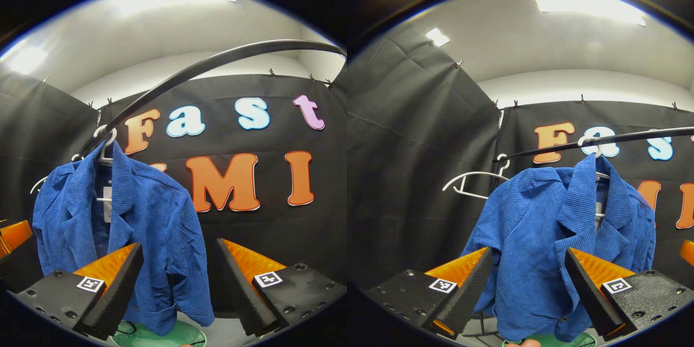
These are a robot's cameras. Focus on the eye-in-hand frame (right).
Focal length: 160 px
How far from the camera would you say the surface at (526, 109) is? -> about 115.7 centimeters
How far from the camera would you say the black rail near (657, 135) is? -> about 18.8 centimeters
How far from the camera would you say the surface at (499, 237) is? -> about 26.3 centimeters
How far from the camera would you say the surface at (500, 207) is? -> about 28.4 centimeters
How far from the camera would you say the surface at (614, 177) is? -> about 27.2 centimeters
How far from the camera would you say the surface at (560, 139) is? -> about 93.1 centimeters
